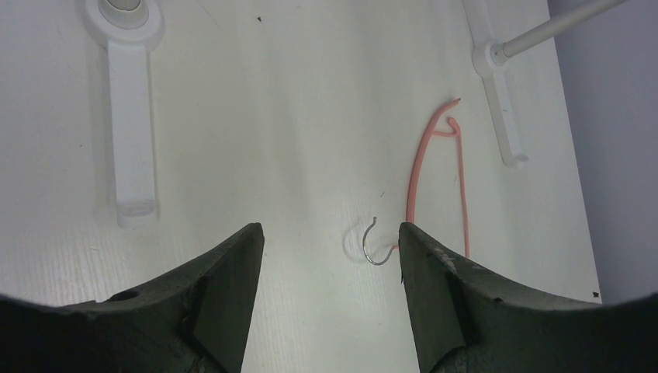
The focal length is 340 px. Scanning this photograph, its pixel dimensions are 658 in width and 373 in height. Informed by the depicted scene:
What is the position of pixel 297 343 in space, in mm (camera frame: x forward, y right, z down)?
(353, -39, 165)

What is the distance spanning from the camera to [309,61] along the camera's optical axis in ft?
1.295

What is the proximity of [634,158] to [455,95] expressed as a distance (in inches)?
16.47

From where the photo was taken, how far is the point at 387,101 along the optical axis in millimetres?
446

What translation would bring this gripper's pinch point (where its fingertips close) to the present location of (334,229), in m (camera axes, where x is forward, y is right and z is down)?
(0.239, 0.001, 0.030)

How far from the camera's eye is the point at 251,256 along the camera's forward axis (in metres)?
0.128

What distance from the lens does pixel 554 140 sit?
0.638 m

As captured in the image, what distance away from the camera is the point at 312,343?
14.22 inches

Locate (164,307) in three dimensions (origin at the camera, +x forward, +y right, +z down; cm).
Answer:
(6.3, -3.2, 2.3)

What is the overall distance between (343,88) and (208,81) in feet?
0.523

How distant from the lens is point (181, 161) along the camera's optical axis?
0.316 metres

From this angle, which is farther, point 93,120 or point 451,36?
point 451,36

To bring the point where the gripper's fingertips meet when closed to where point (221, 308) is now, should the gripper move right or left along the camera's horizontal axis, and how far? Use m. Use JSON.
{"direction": "left", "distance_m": 0.030}

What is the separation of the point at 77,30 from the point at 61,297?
223 millimetres

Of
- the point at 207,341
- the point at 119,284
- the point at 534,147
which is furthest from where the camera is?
the point at 534,147

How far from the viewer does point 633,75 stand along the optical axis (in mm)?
624

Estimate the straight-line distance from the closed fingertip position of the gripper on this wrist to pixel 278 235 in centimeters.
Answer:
21.6

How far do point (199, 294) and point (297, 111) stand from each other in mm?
322

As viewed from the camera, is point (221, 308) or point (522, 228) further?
point (522, 228)

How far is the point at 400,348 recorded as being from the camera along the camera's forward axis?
0.417 metres

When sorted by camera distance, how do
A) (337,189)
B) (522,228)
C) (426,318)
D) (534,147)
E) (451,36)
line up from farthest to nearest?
(534,147) > (522,228) > (451,36) > (337,189) > (426,318)

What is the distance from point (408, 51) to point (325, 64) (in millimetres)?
141

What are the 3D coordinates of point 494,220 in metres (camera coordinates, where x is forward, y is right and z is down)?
(0.528, 0.253, 0.051)

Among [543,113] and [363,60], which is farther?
[543,113]

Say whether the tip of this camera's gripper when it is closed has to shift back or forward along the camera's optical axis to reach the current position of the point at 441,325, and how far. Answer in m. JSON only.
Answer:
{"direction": "back", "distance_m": 0.059}

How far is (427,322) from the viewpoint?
0.104m

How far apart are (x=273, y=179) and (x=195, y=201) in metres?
0.082
